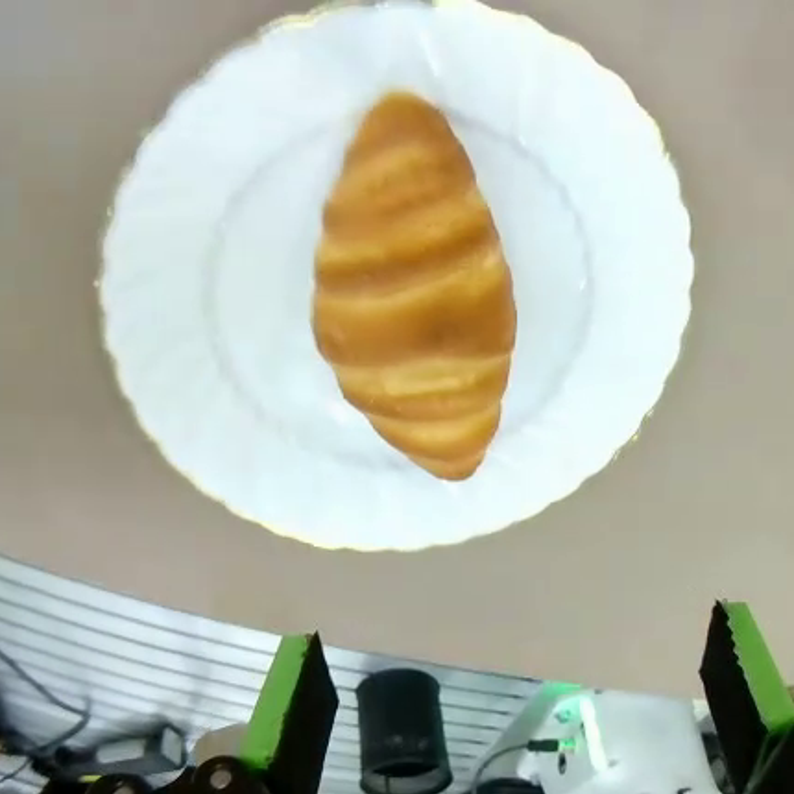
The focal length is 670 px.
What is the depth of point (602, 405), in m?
0.274
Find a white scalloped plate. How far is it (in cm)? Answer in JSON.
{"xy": [213, 235], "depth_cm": 21.6}
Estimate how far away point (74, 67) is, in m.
0.179
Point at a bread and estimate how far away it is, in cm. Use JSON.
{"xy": [414, 305], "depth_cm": 20.3}
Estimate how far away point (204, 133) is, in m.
0.193
